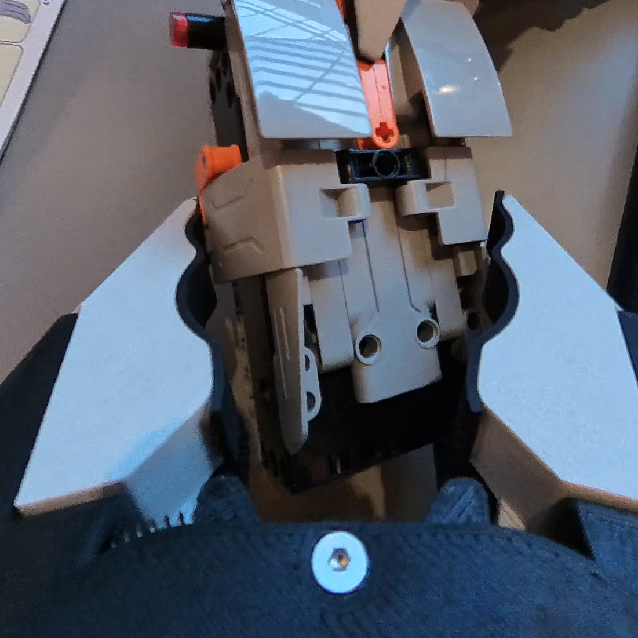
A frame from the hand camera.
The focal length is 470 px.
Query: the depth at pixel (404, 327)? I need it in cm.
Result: I'd estimate 10.8cm.
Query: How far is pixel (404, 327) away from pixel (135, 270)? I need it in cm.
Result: The distance is about 6.0cm.
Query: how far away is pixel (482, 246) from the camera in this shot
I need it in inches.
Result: 4.4in from the camera.
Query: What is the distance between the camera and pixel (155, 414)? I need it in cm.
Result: Approximately 7.6cm.
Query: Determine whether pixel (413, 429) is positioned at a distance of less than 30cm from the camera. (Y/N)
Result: Y
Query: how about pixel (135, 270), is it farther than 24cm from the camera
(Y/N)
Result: N
